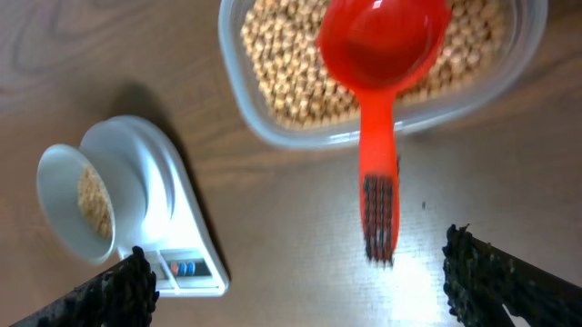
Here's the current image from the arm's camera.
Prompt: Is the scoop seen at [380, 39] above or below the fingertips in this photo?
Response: Above.

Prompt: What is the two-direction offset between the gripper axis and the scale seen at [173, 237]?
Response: Left: 13.0 cm / down: 14.2 cm.

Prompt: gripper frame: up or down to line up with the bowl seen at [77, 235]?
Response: Down.

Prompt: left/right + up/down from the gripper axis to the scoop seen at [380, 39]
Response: Right: 5.2 cm / up: 6.5 cm.

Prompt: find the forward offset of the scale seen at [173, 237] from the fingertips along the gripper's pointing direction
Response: 19.1 cm.

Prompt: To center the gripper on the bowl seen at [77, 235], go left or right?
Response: Left.

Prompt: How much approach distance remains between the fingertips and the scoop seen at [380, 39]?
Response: 11.0 cm.

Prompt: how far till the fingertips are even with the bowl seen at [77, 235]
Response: 18.4 cm.

